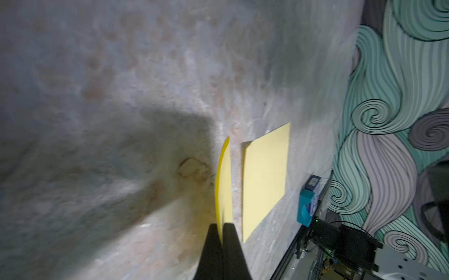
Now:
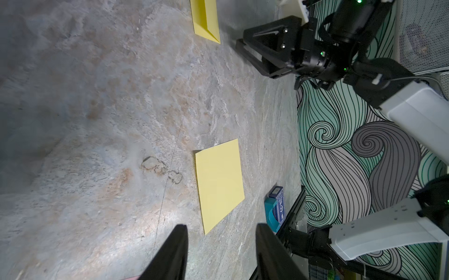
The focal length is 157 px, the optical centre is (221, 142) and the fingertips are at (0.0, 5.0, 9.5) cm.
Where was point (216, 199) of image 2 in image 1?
[258, 201]
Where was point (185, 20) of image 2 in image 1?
out of view
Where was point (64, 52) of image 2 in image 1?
out of view
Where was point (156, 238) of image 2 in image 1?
[192, 262]
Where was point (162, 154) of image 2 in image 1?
[205, 152]
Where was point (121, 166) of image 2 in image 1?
[147, 178]
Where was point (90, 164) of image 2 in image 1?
[97, 183]
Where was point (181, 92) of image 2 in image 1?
[238, 50]
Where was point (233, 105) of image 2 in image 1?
[294, 75]
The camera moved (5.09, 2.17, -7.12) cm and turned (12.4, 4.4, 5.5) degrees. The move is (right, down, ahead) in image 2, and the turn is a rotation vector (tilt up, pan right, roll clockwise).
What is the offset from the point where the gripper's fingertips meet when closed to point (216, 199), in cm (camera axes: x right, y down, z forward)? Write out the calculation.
In image 1: (258, 201)
Lens distortion: small
Without the rotation = (258, 201) rotated by (-12.4, -4.4, -5.5) degrees = (257, 239)
Parallax in x = 257 − 216 = 41 px
Pixels from centre = 257 − 221 = 36 px
Depth = (focal length × move right − pixels from centre × move ahead) ÷ parallax = (157 × 5.09 − 36 × (-7.12)) ÷ 41 = (799.13 − (-256.32)) ÷ 41 = 1055.45 ÷ 41 = 25.7 cm
Right of the camera ≈ -0.9 cm
Down from the camera ≈ 8.7 cm
From the fingertips = (right, down, depth) − fingertips = (-0.9, 8.7, 25.7) − (0.0, 5.0, 9.5) = (-0.9, 3.7, 16.2) cm
Is that point where the fingertips would close? no
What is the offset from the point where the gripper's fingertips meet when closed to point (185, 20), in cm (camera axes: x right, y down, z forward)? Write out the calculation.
In image 1: out of view, so can't triangulate
Depth by eye ≈ 21.6 cm
Right of the camera ≈ -5.0 cm
Down from the camera ≈ -15.8 cm
From the fingertips = (right, down, depth) − fingertips = (-5.0, -15.8, 21.6) − (0.0, 5.0, 9.5) = (-5.0, -20.8, 12.1) cm
Is that point where the fingertips would close? no
